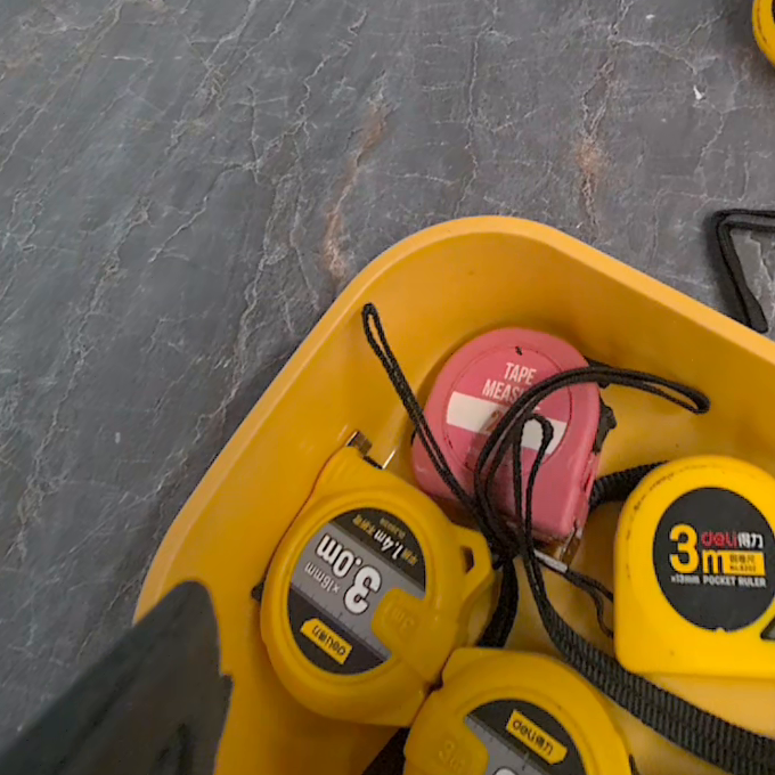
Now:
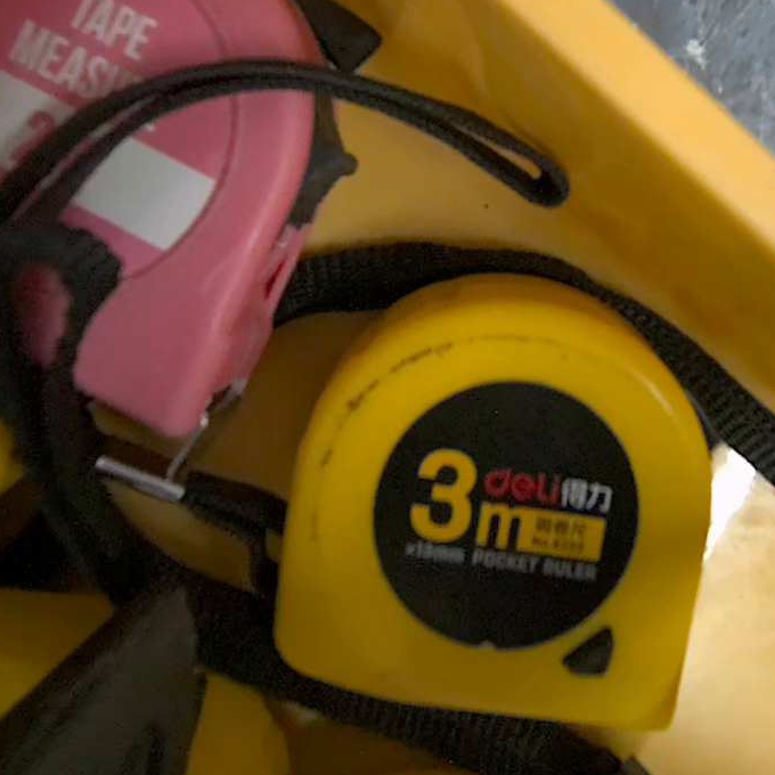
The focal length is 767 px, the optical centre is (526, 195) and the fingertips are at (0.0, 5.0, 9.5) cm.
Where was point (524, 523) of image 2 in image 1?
[724, 559]
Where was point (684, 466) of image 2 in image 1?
out of view
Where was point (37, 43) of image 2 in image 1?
[492, 386]
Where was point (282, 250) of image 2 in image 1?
[592, 459]
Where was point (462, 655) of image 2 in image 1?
[708, 637]
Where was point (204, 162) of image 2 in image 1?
[561, 416]
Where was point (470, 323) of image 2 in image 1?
[680, 464]
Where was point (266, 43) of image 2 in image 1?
[578, 367]
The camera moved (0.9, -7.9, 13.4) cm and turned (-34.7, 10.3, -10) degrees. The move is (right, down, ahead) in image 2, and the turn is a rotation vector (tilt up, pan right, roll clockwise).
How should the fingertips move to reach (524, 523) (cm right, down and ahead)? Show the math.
In image 1: (724, 559)
Lens distortion: small
With the camera's turn undone = (724, 559) rotated by (34.7, -10.3, 10) degrees = (548, 81)
Parallax in y = 81 - 523 = -442 px
Pixels from centre = 81 - 195 = -114 px
Depth = (focal length * move down - pixels from centre * move ahead) / parallax = (767 * (-7.9) - (-114) * 13.4) / (-442) = (-6059.3 - (-1527.6)) / (-442) = -4531.7 / (-442) = 10.3 cm
Right of the camera ≈ 0.0 cm
Down from the camera ≈ 4.1 cm
Offset = (right, down, depth) - fingertips = (0.0, 4.1, 10.3) - (0.0, 5.0, 9.5) = (0.0, -0.9, 0.8) cm
Would closing now pinch that exact spot? maybe
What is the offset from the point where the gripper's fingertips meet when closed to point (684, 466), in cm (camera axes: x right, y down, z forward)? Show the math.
In image 1: out of view, so can't triangulate
Depth by eye ≈ 10.1 cm
Right of the camera ≈ 2.1 cm
Down from the camera ≈ 3.4 cm
Offset = (right, down, depth) - fingertips = (2.1, 3.4, 10.1) - (0.0, 5.0, 9.5) = (2.1, -1.6, 0.6) cm
Would closing now pinch that exact spot? maybe
